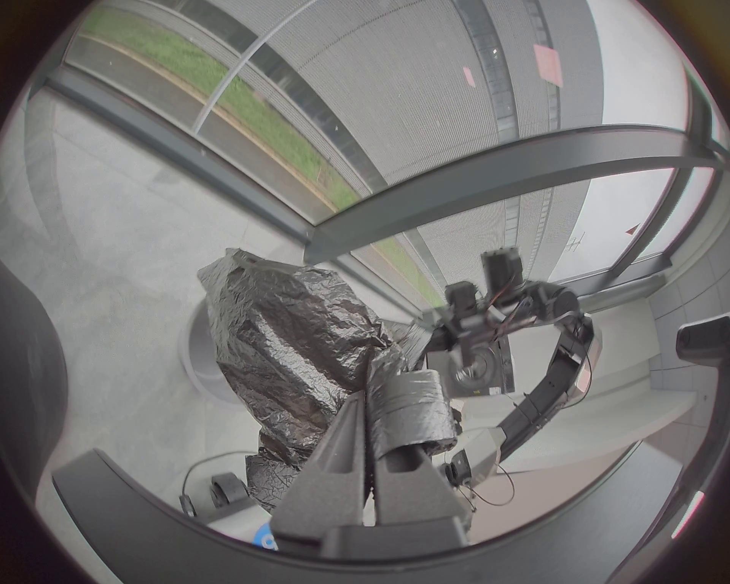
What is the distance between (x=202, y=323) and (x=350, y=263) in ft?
2.217

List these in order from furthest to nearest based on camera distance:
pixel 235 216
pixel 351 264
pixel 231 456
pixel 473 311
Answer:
pixel 351 264, pixel 235 216, pixel 231 456, pixel 473 311

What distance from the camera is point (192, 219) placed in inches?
16.75

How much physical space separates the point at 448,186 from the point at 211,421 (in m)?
0.897

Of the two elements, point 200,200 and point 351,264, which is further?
point 351,264

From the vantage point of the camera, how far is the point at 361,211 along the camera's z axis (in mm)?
594

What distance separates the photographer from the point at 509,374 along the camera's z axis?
130.1 cm

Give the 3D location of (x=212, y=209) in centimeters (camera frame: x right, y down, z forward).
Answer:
(-46.5, -25.0, 48.2)

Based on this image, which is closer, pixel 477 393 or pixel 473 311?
pixel 473 311

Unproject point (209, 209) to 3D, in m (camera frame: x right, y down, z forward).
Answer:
(-0.468, -0.248, 0.474)

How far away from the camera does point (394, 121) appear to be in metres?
0.421

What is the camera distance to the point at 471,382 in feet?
4.808

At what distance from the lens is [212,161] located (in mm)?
435

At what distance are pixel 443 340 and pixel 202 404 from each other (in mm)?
574

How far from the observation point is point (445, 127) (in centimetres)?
41.8

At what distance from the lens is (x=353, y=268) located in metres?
0.968

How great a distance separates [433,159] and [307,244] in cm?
52.7

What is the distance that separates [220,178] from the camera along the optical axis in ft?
1.536

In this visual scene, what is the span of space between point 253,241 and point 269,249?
6.3 cm

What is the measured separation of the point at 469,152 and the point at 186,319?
911 mm

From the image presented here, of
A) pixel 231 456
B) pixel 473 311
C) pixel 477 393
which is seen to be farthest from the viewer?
pixel 477 393

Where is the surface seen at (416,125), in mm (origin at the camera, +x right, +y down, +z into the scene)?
(140, -449, 426)

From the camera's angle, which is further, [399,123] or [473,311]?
[399,123]
